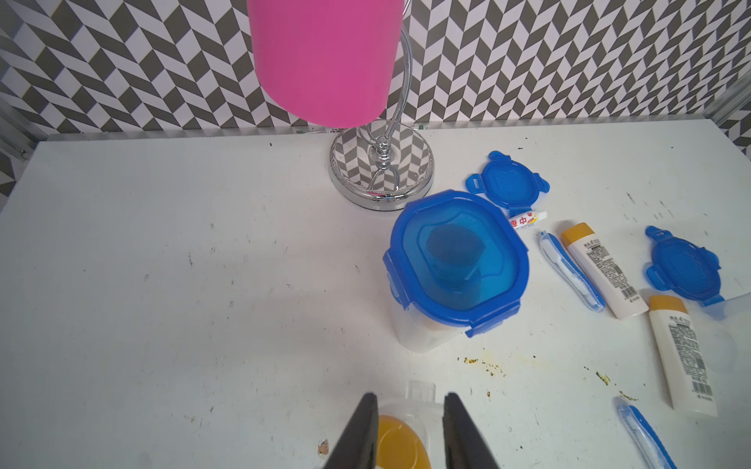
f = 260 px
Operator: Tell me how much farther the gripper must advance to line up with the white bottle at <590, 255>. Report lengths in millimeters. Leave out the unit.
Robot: 227
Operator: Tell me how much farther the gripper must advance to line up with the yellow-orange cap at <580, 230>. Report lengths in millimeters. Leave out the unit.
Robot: 254
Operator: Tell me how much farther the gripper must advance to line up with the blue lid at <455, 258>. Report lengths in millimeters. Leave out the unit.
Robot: 83
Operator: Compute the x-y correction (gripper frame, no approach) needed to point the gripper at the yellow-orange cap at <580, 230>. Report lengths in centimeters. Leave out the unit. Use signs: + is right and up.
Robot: (+23.4, -4.2)
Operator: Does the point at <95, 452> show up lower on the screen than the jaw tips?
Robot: yes
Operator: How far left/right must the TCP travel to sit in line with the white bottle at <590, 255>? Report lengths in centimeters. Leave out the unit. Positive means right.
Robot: +23.6
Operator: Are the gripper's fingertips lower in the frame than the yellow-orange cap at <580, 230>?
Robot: yes
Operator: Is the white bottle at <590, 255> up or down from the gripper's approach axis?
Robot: down
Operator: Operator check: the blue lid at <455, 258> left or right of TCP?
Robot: right
